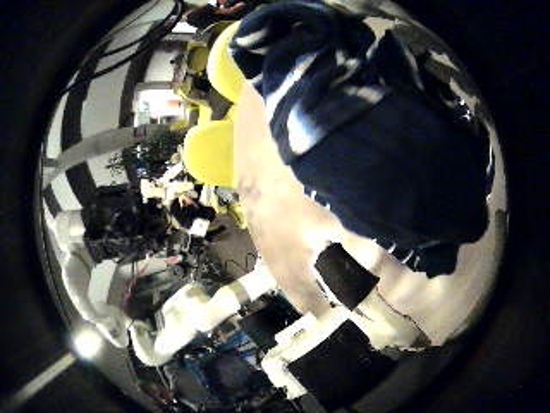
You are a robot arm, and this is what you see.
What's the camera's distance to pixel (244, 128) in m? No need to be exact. Looks like 0.32 m.
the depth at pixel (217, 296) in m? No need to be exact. About 0.34 m.
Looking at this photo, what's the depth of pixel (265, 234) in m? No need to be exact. 0.34 m, roughly.
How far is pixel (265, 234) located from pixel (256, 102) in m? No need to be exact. About 0.34 m, straight-line.
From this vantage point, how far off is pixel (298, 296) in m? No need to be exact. 0.29 m from the camera.
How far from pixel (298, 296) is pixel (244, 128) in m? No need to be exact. 0.47 m
